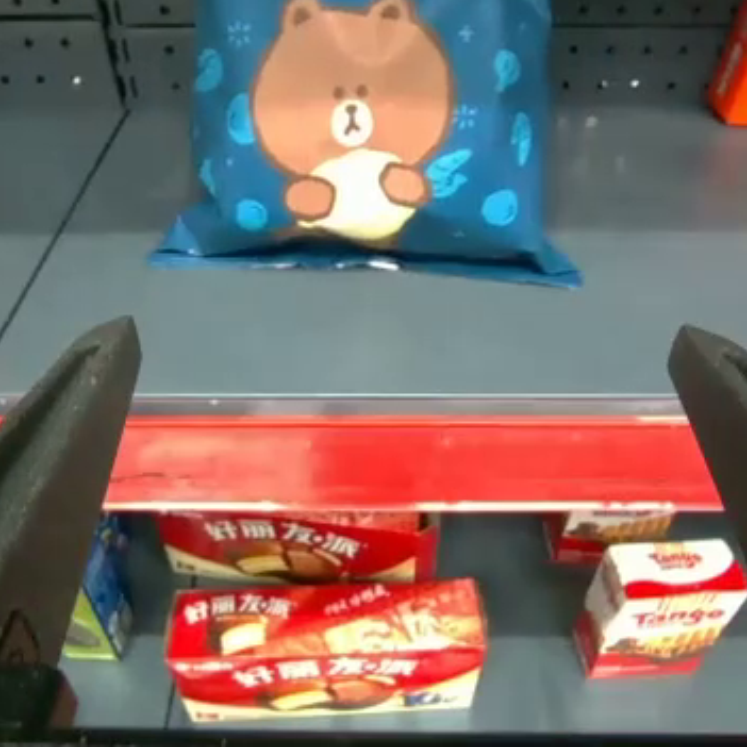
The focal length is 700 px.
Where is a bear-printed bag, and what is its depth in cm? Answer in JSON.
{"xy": [371, 84], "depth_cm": 26.4}
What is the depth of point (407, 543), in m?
0.560
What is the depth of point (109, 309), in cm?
31.0
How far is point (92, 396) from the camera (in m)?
0.100
